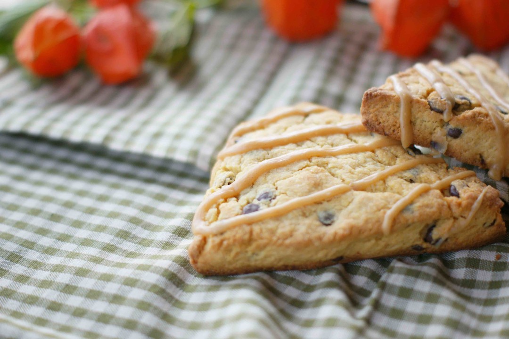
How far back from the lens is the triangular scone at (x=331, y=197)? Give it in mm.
243mm
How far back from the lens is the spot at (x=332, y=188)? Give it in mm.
242mm
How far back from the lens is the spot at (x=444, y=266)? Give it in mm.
249mm
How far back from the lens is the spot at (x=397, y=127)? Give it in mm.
257mm
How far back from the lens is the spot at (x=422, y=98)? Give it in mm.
255mm
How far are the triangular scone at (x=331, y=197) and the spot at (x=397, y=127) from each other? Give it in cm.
3.8cm
